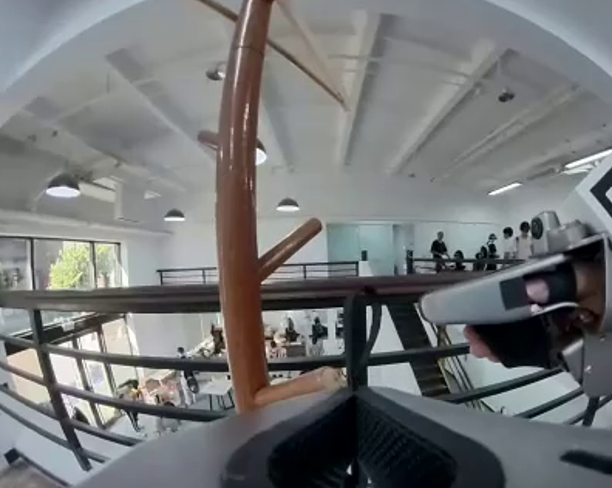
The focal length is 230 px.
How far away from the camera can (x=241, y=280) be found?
17.9cm

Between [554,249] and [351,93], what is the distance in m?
3.951

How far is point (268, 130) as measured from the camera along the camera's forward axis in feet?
13.548

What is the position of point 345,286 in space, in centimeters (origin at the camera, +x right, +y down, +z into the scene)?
(10.1, 11.0, 59.3)

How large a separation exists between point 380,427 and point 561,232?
18.0 centimetres

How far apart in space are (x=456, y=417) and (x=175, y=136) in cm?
492.7

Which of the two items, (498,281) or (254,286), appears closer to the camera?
(498,281)

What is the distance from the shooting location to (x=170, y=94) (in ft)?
9.631

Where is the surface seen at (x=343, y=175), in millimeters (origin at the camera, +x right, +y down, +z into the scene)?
(897, -1712, 5667)

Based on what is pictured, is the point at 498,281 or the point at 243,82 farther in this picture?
the point at 243,82

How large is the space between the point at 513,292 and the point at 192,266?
6.478m

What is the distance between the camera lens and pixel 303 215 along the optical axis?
569.4cm

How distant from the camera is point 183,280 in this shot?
5806mm

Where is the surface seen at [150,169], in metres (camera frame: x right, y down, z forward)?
(-3.216, -1.581, 4.504)

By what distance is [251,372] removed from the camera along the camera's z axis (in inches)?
6.82

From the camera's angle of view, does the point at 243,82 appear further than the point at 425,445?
Yes

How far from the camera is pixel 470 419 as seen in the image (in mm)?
53

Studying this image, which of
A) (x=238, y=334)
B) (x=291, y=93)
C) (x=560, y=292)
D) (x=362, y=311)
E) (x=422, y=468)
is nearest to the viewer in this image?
(x=422, y=468)

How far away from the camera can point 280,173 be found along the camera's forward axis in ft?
18.887

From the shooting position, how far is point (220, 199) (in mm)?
180

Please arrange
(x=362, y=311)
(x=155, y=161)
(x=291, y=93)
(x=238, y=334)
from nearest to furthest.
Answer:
(x=238, y=334)
(x=362, y=311)
(x=291, y=93)
(x=155, y=161)

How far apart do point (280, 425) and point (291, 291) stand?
53.6 cm
